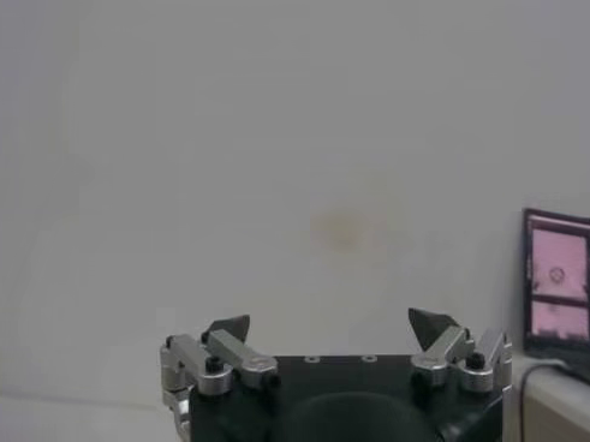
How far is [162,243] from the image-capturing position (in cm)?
65.1

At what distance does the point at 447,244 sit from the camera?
0.699 m

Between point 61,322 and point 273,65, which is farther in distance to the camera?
point 273,65

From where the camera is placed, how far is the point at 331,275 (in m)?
0.672

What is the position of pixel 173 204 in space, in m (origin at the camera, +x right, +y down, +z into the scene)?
(-0.198, -0.026, 0.657)

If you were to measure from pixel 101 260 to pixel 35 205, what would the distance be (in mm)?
135

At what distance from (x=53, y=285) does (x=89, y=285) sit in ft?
0.175

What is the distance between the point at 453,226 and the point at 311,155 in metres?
0.286

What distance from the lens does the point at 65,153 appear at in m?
0.655

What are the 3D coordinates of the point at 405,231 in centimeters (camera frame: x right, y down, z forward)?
(19.6, 1.8, 69.3)

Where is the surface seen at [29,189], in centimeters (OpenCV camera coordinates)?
(-42.1, -5.0, 64.4)

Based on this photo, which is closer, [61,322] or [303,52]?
[61,322]

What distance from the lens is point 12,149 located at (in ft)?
2.129

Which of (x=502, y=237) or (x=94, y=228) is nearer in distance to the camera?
(x=94, y=228)

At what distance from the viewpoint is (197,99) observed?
675 mm

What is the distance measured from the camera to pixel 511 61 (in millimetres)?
738

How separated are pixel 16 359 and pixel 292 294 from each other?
1.416 feet

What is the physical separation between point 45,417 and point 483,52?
93.3 cm

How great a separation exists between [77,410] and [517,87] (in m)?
0.925

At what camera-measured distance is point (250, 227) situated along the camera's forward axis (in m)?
0.665

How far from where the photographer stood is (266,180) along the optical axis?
2.213 ft
